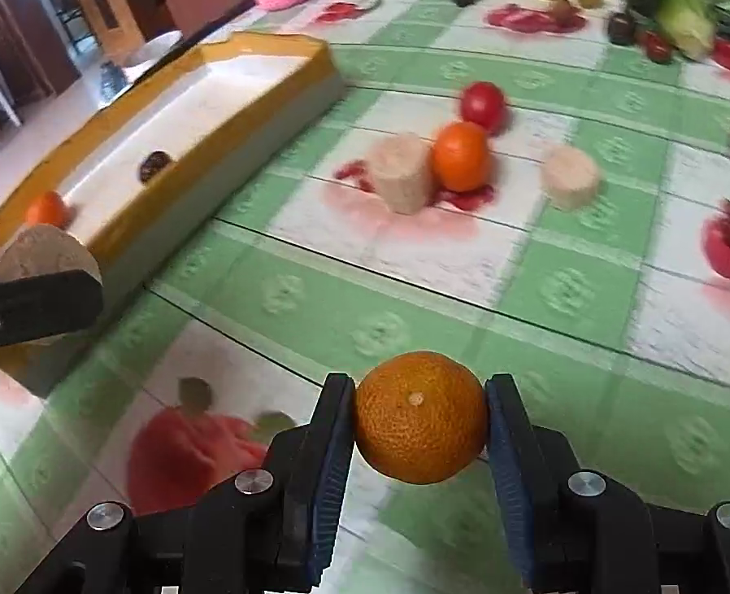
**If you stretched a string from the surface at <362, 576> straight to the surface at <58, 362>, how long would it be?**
19.9 centimetres

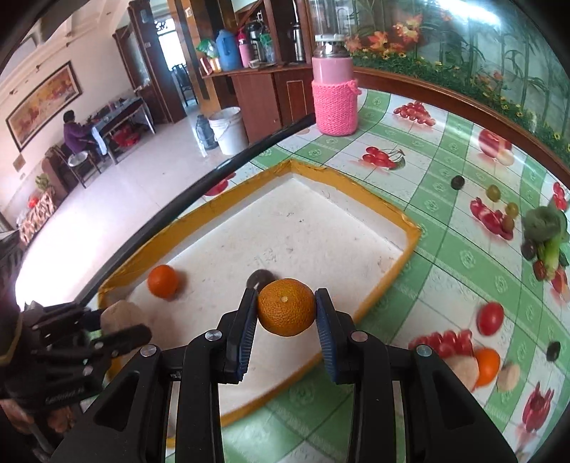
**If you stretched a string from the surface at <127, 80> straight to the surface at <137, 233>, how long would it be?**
491.6 centimetres

